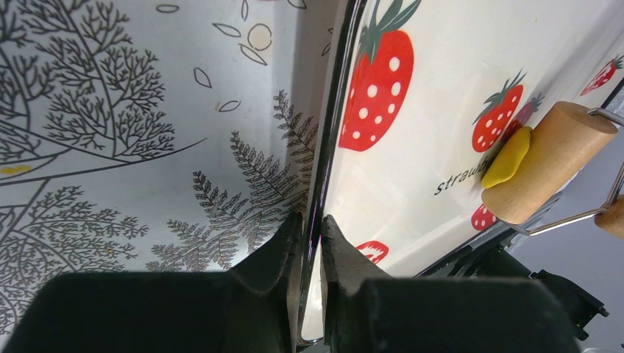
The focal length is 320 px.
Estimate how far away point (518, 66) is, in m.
0.180
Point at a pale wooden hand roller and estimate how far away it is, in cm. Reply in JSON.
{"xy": [575, 130], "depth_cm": 20.5}
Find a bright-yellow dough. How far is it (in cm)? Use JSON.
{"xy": [505, 163], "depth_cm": 23.8}
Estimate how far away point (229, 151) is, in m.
0.104
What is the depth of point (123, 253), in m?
0.104
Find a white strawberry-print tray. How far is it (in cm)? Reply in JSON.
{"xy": [464, 68], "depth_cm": 15.0}
